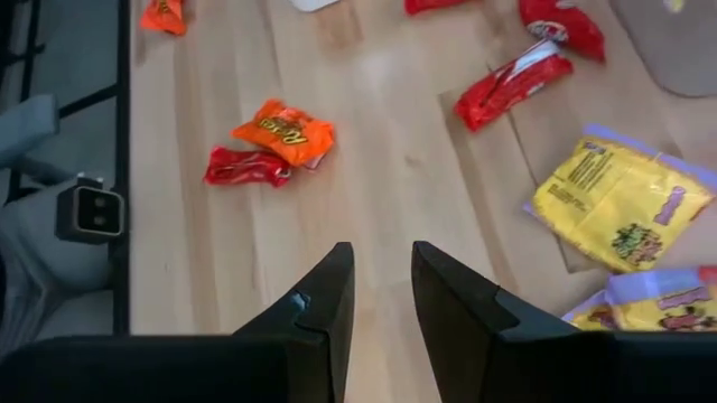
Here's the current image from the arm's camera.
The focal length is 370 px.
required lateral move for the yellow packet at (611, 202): right
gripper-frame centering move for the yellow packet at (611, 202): 14.3 cm to the right / 2.3 cm down
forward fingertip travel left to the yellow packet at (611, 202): 10.9 cm
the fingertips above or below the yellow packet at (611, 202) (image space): below
